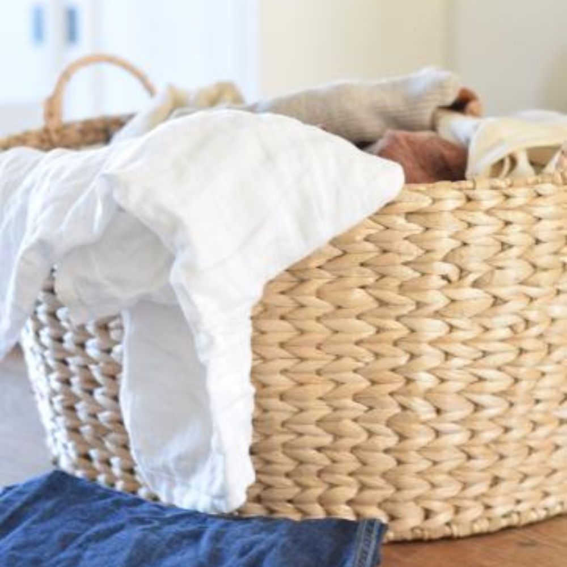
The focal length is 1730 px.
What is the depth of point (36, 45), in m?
2.419
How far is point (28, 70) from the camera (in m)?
2.427
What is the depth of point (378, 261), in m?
1.474
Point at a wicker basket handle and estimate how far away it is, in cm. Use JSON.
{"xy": [68, 73], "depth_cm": 199.7}
